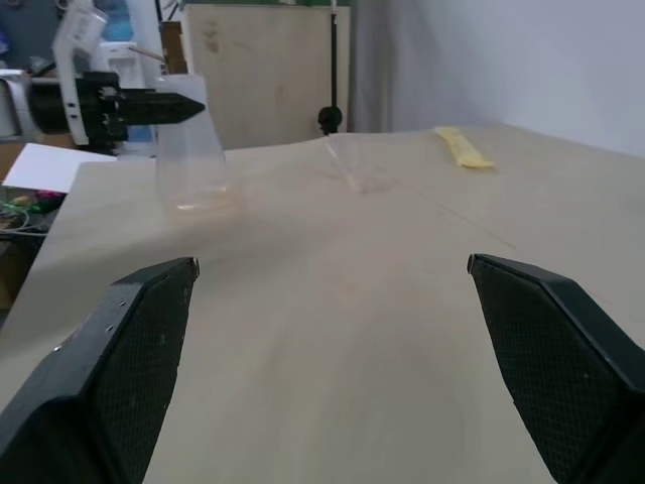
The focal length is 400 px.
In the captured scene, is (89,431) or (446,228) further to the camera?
(446,228)

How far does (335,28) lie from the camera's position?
107.5 centimetres

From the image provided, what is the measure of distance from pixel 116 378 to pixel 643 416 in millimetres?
77

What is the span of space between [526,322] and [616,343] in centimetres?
1.7

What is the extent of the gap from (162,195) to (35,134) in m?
0.126

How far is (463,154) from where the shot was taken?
0.575 metres

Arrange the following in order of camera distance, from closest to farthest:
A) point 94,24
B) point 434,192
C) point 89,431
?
point 89,431 < point 94,24 < point 434,192

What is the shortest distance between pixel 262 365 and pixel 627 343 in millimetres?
186

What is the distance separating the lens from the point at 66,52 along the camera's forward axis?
28.5 cm

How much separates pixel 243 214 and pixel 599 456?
0.371 m

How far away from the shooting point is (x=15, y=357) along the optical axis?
23.4 centimetres

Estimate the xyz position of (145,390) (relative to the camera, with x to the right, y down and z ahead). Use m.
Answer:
(-0.030, 0.026, 0.070)

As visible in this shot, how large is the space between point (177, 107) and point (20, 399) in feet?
1.075

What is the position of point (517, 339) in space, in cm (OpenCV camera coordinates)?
(4.1, 2.0, 8.1)

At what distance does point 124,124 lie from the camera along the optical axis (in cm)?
32.0

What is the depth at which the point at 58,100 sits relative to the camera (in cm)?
29.8

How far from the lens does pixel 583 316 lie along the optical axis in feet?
0.218

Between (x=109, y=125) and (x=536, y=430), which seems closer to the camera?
(x=536, y=430)

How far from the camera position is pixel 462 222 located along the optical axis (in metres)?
0.387

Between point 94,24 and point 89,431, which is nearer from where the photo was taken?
point 89,431

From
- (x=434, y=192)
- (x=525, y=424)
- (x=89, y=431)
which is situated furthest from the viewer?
(x=434, y=192)

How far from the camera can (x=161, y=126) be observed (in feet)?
1.164

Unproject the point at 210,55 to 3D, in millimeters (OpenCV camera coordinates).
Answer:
(-279, -482, 1028)
